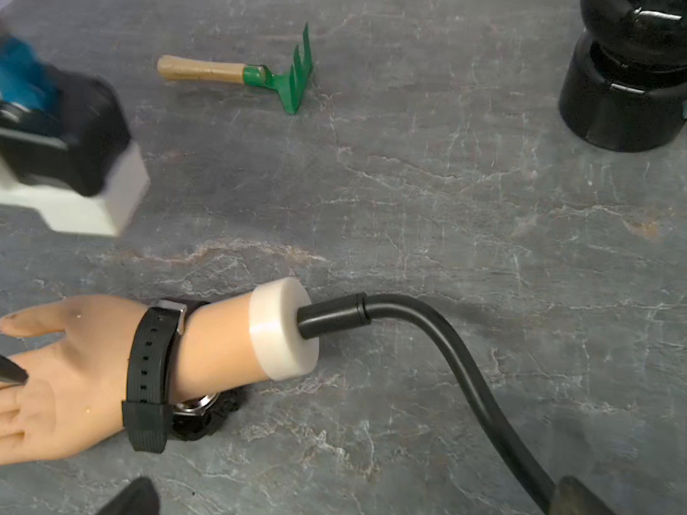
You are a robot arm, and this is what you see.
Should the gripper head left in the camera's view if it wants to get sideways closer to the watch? yes
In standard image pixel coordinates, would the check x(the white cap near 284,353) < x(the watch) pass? no
